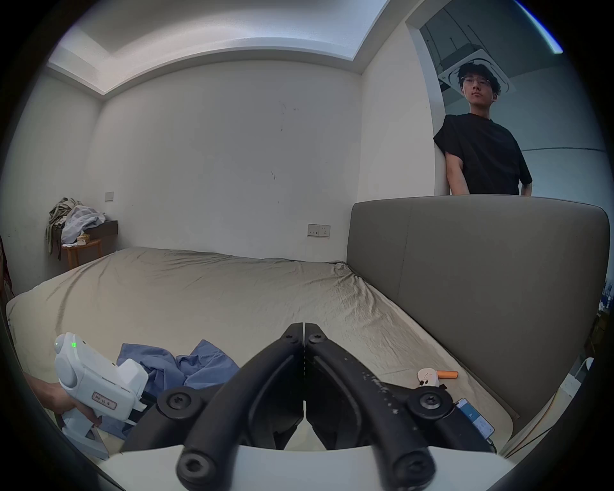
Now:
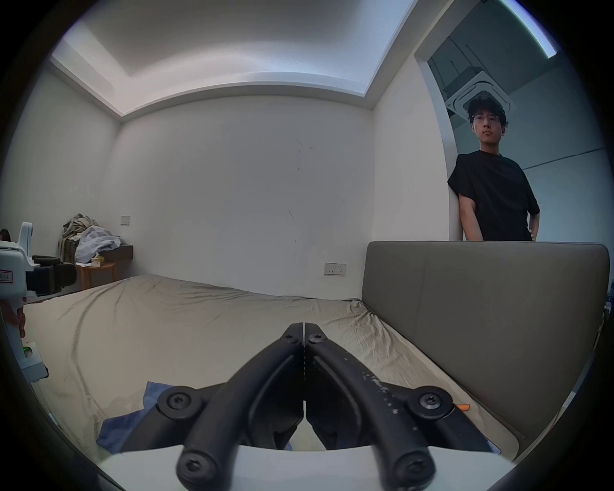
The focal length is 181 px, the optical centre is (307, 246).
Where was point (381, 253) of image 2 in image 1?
[366, 214]
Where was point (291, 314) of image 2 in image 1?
[273, 274]
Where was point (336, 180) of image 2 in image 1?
[321, 141]
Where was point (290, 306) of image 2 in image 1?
[273, 267]
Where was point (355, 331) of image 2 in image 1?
[337, 291]
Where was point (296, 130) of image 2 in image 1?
[281, 93]
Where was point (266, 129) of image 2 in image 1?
[249, 92]
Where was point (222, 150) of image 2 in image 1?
[204, 115]
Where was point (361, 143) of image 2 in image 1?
[348, 106]
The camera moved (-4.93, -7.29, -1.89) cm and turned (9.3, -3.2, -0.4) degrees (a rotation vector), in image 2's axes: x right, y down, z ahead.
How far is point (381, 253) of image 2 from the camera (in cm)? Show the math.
In image 1: (366, 214)
Lens distortion: small
Corrected for the turn = (366, 214) rotated by (-9.3, 3.2, 0.4) degrees = (377, 244)
Parallax in y = 244 - 253 = -9 px, too small to triangulate
Estimated depth: about 115.5 cm
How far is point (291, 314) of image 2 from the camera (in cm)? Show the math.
In image 1: (273, 274)
Lens distortion: small
Corrected for the turn = (273, 274) rotated by (-9.3, 3.2, 0.4) degrees = (282, 305)
Parallax in x = 282 - 291 = -9 px, too small to triangulate
Estimated depth: about 106.0 cm
